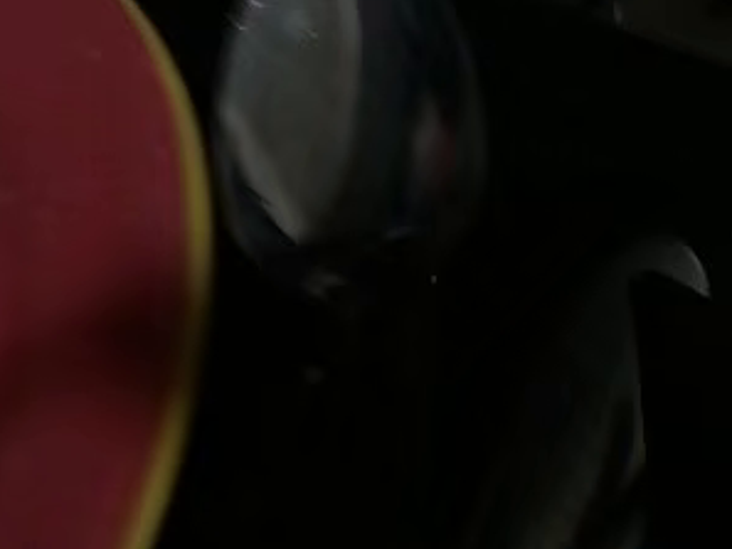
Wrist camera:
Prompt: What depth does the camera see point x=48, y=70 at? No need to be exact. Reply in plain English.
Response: 7 inches, roughly.

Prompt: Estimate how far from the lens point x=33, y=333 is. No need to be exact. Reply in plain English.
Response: Looks like 6 inches.

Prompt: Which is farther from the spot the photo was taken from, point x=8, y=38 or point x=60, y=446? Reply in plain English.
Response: My answer is point x=8, y=38.

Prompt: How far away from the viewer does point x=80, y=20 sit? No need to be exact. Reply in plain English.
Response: It's about 7 inches away.

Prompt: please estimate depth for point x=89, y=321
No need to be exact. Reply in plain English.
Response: Depth: 6 inches.

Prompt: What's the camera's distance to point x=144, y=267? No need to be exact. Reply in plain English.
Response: It's 6 inches away.

